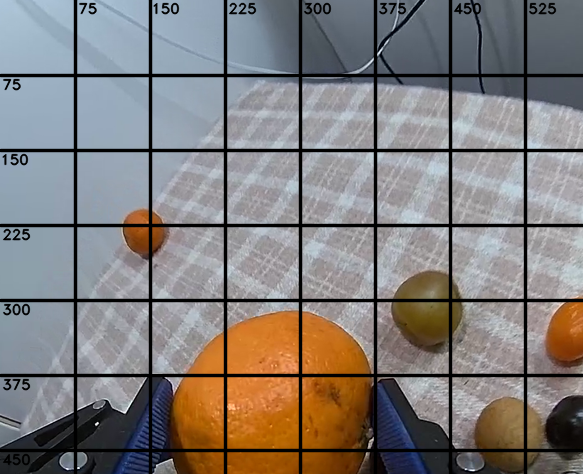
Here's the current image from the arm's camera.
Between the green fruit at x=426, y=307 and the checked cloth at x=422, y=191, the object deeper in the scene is the checked cloth.
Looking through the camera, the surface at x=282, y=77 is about 46.8 cm away.
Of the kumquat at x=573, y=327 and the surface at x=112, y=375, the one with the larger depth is the surface at x=112, y=375.
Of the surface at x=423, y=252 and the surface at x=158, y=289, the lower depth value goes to the surface at x=423, y=252.
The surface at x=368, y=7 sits 40.4 cm from the camera.
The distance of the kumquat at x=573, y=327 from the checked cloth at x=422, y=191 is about 12.0 cm.
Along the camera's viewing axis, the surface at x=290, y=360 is 9.6 cm out.
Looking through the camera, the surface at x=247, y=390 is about 9.1 cm away.
